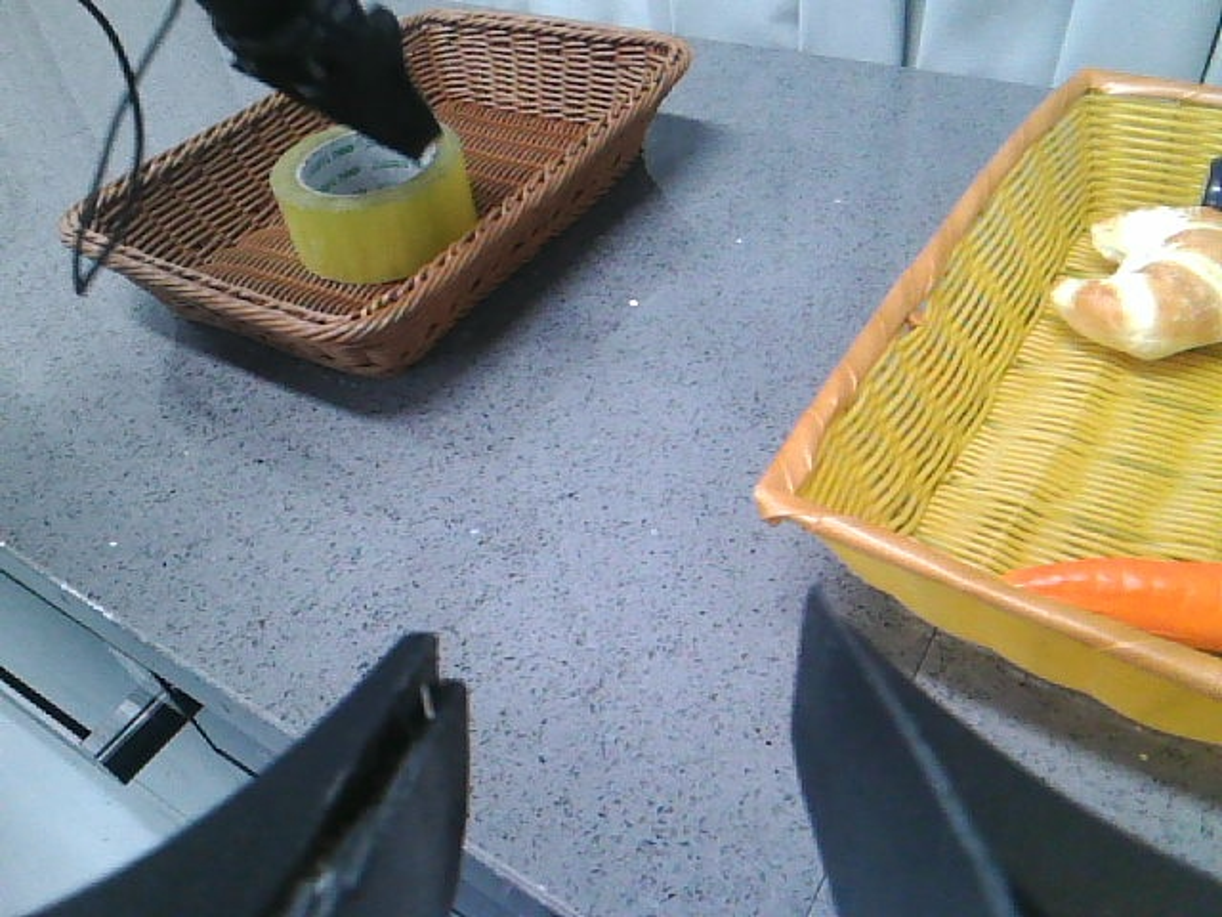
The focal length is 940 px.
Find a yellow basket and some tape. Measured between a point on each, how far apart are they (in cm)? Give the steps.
Yellow basket: pixel (974, 444), depth ≈ 41.0 cm
Tape: pixel (371, 211), depth ≈ 51.1 cm
Offset in the image plane ≈ 31.3 cm
Depth offset = 51.1 - 41.0 = 10.1 cm
Total distance = sqrt(offset in the image plane^2 + depth offset^2) = sqrt(31.3^2 + 10.1^2) = 32.9 cm
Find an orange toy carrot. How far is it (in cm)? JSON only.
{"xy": [1169, 600], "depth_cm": 30.6}
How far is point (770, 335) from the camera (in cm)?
49.9
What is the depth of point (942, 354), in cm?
41.1
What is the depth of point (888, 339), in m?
0.39
